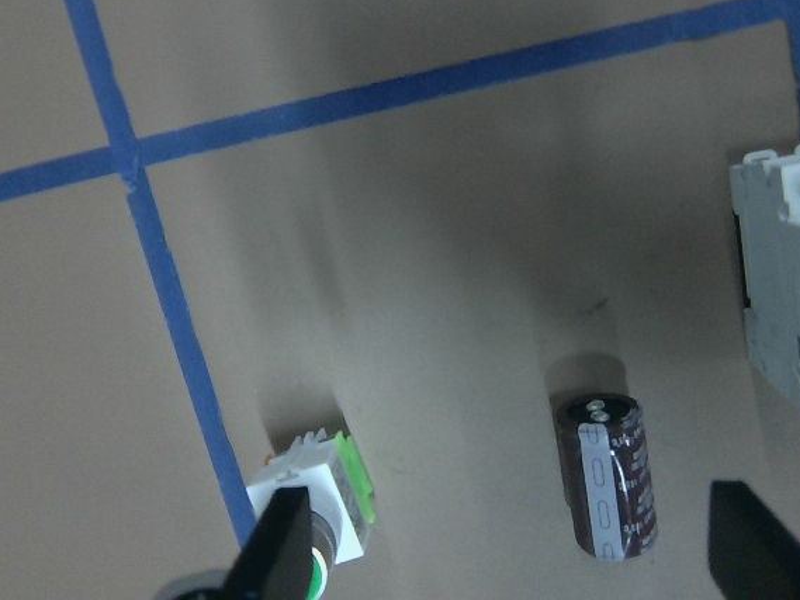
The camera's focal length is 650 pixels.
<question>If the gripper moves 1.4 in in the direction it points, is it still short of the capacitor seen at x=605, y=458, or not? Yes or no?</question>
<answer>yes</answer>
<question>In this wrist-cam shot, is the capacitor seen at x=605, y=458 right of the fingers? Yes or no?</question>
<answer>yes</answer>
